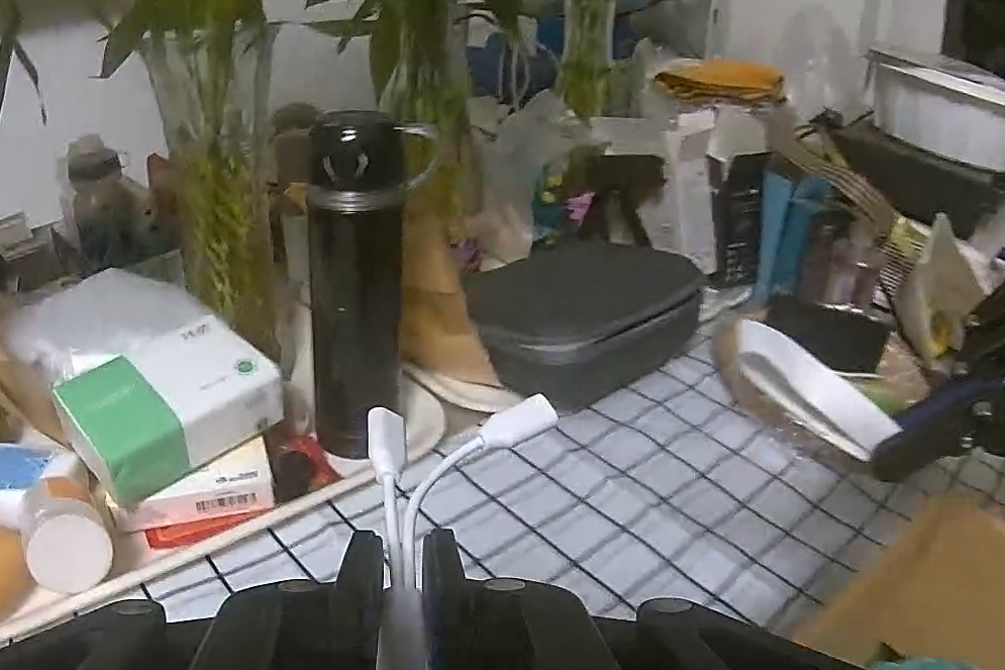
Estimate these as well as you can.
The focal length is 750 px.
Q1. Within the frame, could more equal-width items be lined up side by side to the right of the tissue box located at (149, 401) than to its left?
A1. Yes.

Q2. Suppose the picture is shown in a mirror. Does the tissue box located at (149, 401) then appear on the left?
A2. No.

